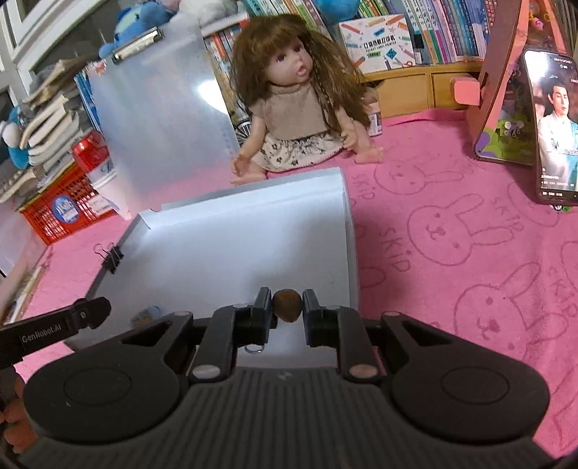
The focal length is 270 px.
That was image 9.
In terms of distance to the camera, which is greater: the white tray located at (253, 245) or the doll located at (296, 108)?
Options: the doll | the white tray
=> the doll
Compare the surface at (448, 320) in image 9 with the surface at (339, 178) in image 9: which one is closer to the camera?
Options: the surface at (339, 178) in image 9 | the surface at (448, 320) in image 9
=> the surface at (448, 320) in image 9
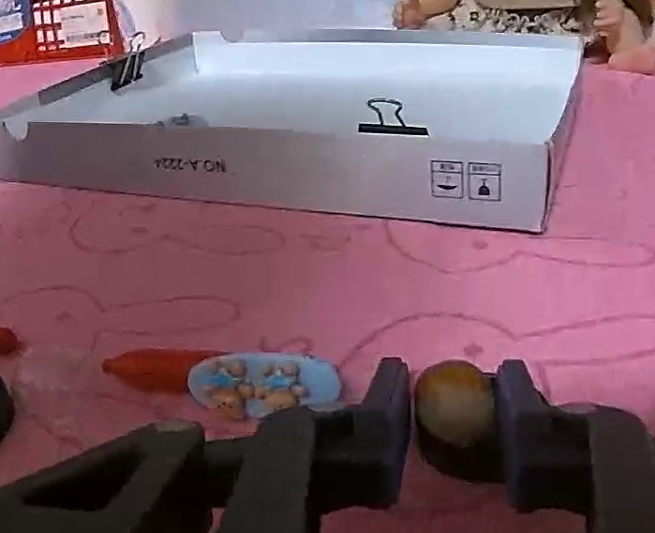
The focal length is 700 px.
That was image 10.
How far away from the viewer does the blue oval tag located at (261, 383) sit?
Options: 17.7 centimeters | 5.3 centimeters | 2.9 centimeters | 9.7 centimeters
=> 17.7 centimeters
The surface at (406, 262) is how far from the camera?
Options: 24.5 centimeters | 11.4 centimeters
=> 24.5 centimeters
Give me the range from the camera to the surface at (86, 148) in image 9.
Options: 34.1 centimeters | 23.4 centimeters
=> 34.1 centimeters
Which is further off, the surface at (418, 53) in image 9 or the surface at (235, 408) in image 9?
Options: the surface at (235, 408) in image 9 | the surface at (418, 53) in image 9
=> the surface at (418, 53) in image 9
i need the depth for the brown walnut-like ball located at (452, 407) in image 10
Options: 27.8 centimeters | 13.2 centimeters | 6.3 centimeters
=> 13.2 centimeters
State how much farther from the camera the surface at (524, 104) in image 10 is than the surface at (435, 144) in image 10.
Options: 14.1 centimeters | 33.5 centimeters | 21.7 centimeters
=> 14.1 centimeters
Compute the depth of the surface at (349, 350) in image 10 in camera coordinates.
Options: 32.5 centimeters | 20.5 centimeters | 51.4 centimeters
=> 20.5 centimeters
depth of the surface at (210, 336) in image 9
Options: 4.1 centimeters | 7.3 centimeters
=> 7.3 centimeters
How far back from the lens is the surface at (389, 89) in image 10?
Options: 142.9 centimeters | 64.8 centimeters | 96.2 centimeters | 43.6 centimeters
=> 43.6 centimeters
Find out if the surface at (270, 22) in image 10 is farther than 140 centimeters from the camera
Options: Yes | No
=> No
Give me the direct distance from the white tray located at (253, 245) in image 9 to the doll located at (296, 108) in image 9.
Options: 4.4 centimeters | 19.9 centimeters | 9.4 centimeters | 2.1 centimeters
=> 19.9 centimeters
